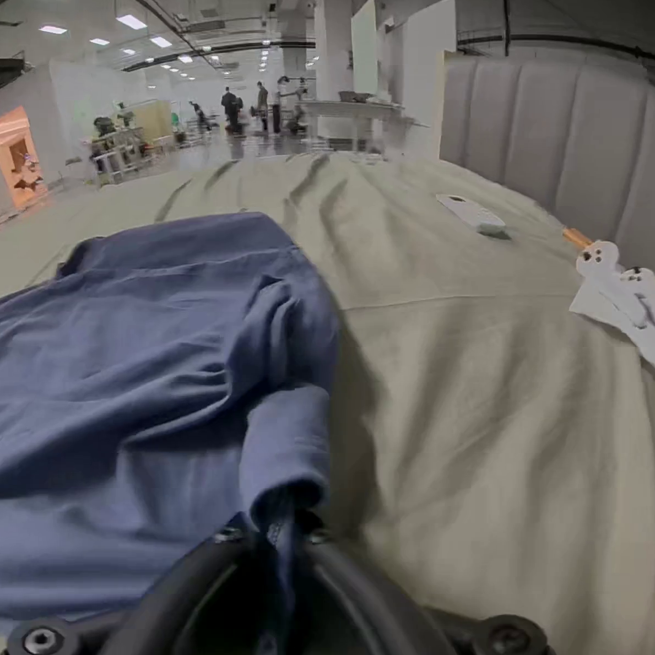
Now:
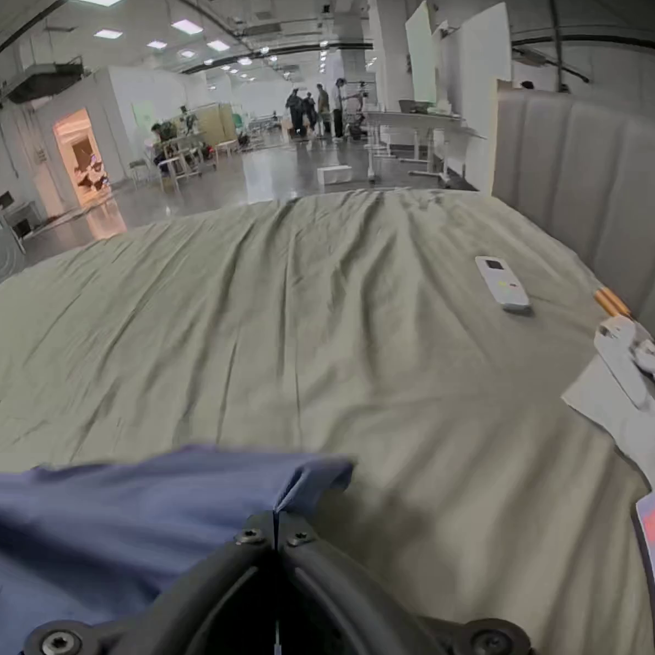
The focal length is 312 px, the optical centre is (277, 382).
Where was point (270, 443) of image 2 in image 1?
hidden
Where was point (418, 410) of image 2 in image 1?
[418, 307]
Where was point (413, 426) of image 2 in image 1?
[417, 323]
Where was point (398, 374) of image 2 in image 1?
[380, 276]
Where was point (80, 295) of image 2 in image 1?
out of view
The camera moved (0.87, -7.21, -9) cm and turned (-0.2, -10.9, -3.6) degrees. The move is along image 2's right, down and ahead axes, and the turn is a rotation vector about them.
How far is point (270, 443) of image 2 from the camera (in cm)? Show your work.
Same point in image 1: hidden, so can't triangulate
Depth ≈ 27.6 cm
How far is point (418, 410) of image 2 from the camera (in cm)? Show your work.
Same point in image 1: (418, 307)
Lens distortion: too large to triangulate
Depth ≈ 27.0 cm
